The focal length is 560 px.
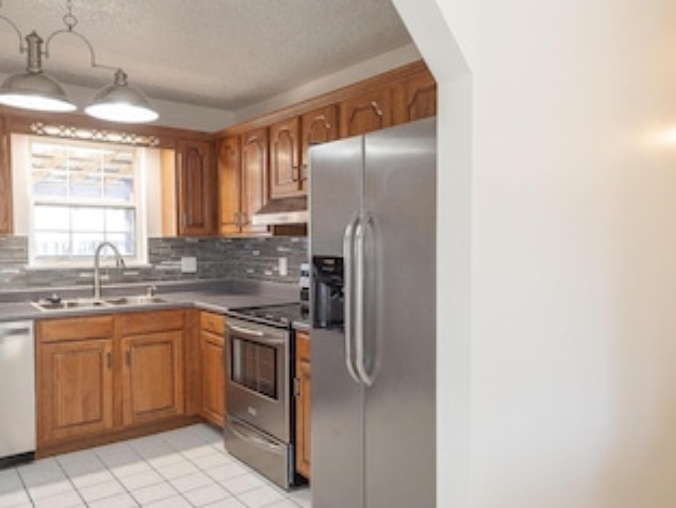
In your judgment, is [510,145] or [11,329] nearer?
[510,145]

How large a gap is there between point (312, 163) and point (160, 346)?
2169mm

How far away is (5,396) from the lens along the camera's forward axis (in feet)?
11.3

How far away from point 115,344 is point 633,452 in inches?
124

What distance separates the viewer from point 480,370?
58.6 inches

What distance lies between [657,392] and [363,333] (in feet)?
3.90

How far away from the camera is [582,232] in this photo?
1783mm

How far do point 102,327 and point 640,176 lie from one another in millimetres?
3276

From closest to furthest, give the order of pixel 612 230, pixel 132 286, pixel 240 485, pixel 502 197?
pixel 502 197 → pixel 612 230 → pixel 240 485 → pixel 132 286

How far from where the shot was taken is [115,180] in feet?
14.9

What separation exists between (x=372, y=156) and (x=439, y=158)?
0.61 m

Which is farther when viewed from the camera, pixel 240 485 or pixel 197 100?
pixel 197 100

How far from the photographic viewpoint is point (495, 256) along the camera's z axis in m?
1.52

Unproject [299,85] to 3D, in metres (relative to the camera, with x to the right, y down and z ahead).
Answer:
(-0.27, -1.23, 4.18)

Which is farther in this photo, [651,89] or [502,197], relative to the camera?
[651,89]

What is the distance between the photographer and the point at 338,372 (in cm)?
236

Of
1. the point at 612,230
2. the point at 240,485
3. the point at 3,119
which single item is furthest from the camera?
the point at 3,119

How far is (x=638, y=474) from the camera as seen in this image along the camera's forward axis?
2056mm

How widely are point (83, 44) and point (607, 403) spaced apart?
10.9 feet

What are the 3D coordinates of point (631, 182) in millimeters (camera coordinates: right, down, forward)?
(1061, -256, 1979)

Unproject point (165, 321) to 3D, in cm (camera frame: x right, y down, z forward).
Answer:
(-121, 48, 403)

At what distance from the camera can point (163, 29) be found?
308cm

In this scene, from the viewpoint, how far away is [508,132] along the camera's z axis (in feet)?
5.06
